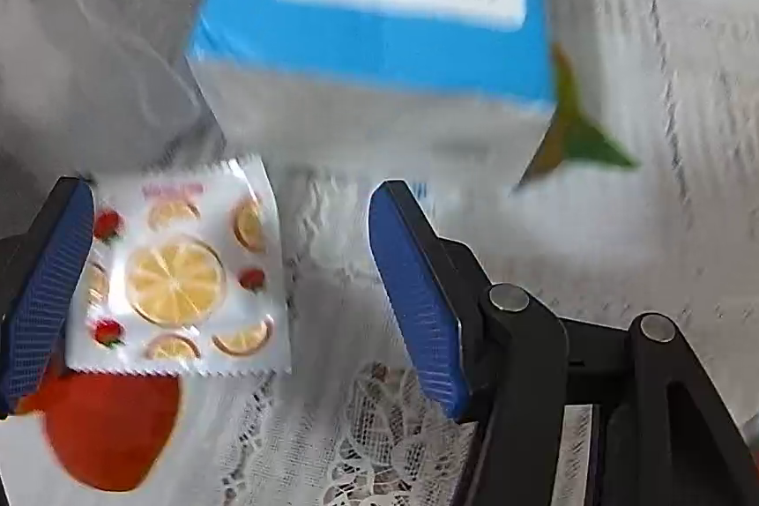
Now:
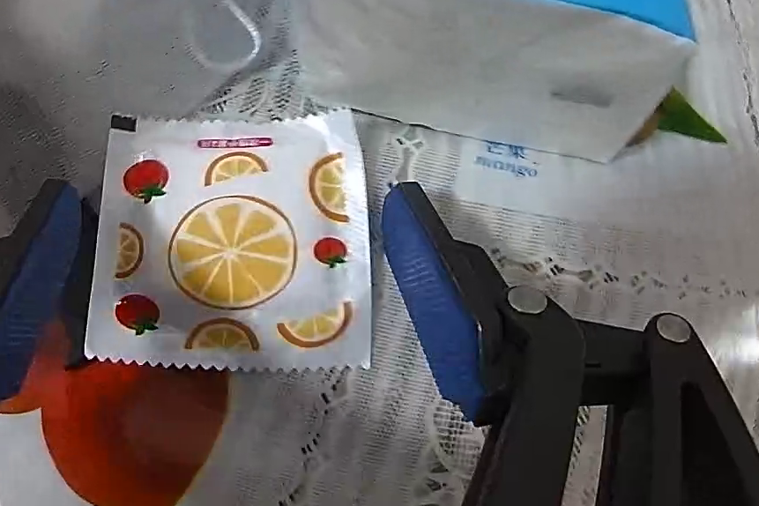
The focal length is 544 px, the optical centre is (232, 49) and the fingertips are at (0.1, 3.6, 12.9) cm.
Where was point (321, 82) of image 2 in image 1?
[242, 142]
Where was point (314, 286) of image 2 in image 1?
[241, 308]
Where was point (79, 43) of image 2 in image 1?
[54, 113]
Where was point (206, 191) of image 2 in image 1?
[153, 234]
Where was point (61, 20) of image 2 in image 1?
[38, 94]
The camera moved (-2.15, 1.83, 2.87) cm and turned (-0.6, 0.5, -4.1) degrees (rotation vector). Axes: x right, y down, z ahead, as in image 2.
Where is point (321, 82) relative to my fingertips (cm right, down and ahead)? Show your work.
Same point in image 1: (242, 142)
Lens distortion: small
Without the rotation = (242, 142) rotated by (0.6, -0.5, 4.1) degrees = (231, 136)
Parallax in x = 231 − 321 = -90 px
Pixels from centre = 231 − 232 = -1 px
Depth = (focal length × move right − pixels from centre × move ahead) ÷ parallax = (544 × (-2.15) − (-1) × 2.87) ÷ (-90) = (-1169.6 − (-2.87)) ÷ (-90) = -1166.73 ÷ (-90) = 13.0 cm
Right of the camera = (x − centre x) × depth ÷ focal length = (321 − 232) × 13.0 ÷ 544 = 2.1 cm
Down from the camera = (y − centre y) × depth ÷ focal length = (82 − 49) × 13.0 ÷ 544 = 0.8 cm
From the fingertips = (right, down, depth) − fingertips = (2.1, 0.8, 13.0) − (0.1, 3.6, 12.9) = (2.0, -2.8, 0.1) cm
Is that point where the fingertips would close? no
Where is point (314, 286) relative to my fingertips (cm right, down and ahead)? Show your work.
Same point in image 1: (241, 308)
Lens distortion: large, but it has little effect on this depth
Without the rotation = (241, 308) rotated by (0.6, -0.5, 4.1) degrees = (218, 301)
Parallax in x = 218 − 314 = -96 px
Pixels from centre = 218 − 232 = -14 px
Depth = (focal length × move right − pixels from centre × move ahead) ÷ parallax = (544 × (-2.15) − (-14) × 2.87) ÷ (-96) = (-1169.6 − (-40.18)) ÷ (-96) = -1129.42 ÷ (-96) = 11.8 cm
Right of the camera ≈ 1.9 cm
Down from the camera ≈ 5.6 cm
From the fingertips = (right, down, depth) − fingertips = (1.9, 5.6, 11.8) − (0.1, 3.6, 12.9) = (1.8, 2.0, -1.1) cm
Is that point where the fingertips would close? maybe
